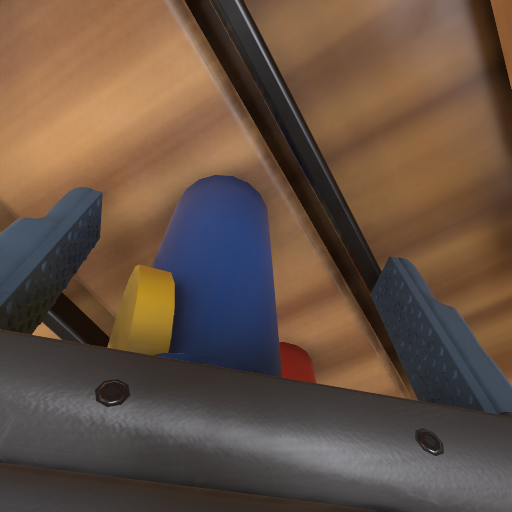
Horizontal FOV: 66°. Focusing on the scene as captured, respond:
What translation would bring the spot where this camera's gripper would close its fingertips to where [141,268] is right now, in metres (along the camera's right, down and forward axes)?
(-0.024, 0.007, -0.060)

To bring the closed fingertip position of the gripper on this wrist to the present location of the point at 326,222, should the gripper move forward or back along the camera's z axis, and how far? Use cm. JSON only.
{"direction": "forward", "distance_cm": 7.0}

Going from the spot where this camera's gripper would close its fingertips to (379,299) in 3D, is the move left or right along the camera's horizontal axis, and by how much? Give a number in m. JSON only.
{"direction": "right", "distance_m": 0.052}

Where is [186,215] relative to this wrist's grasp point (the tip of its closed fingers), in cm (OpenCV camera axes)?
(-2.2, -1.1, -1.1)

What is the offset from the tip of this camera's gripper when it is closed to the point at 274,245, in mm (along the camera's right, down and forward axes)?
(12, -2, 39)

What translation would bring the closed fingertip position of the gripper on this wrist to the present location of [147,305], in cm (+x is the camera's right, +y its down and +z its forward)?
(-1.9, 1.4, -7.2)

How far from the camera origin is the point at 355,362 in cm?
23.3

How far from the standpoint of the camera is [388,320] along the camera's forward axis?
0.474 feet

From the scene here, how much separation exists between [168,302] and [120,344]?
0.049ft

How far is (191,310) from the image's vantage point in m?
0.091

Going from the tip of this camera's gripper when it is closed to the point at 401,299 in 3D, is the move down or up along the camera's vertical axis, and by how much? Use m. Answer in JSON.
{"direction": "down", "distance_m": 0.019}

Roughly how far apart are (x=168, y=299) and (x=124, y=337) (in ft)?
0.039

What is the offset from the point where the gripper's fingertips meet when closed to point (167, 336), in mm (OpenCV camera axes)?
(-15, 20, -74)

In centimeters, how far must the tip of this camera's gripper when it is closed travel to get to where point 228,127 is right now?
5.2

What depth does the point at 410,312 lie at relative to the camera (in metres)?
0.131

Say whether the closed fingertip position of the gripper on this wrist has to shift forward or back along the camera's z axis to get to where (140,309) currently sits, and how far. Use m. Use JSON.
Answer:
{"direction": "back", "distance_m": 0.073}

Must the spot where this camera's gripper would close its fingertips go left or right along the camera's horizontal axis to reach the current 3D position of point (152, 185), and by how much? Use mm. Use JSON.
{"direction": "left", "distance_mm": 43}

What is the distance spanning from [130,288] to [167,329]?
2.4cm

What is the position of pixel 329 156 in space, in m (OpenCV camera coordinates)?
(0.038, -0.052, 0.203)

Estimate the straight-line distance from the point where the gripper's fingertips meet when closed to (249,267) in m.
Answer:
0.038
